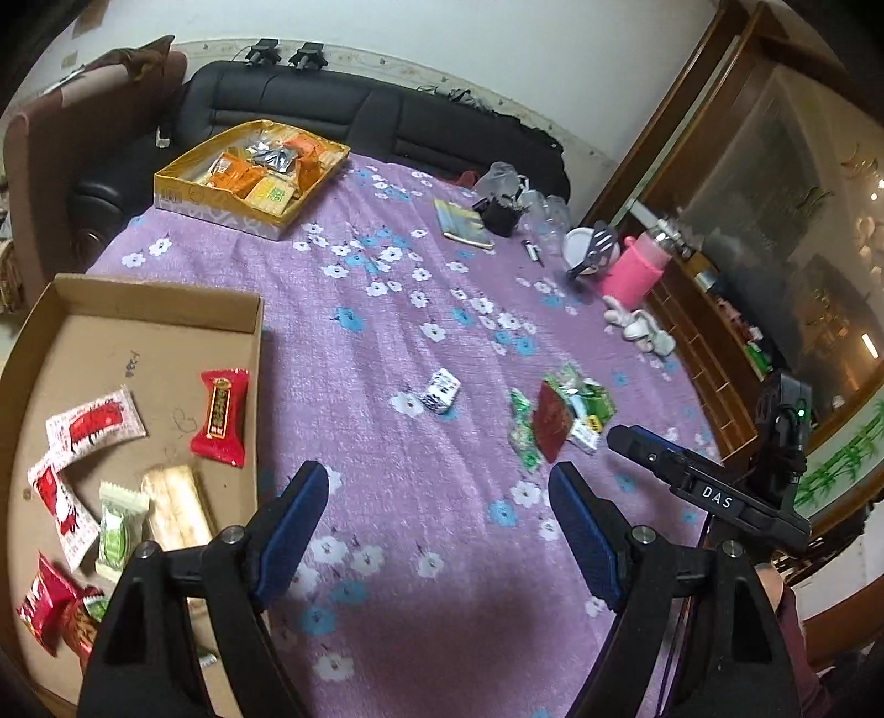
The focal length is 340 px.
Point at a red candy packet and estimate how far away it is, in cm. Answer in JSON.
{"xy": [221, 417], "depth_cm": 17.2}
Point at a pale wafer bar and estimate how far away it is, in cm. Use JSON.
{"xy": [174, 506], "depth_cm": 13.2}
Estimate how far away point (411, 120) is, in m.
1.097
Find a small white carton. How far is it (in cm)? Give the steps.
Location: (441, 391)
Opposite edges: (430, 410), (452, 375)
Size in pixels = √((452 - 430)² + (410 - 375)²) = 41 px
True size ≈ 3.3 cm
Depth = focal length × true size / size in pixels = 340 × 3.3 / 41 = 27.4 cm
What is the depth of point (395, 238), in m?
0.390
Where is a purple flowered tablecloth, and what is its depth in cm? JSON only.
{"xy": [387, 332], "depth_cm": 29.3}
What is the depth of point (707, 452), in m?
0.383
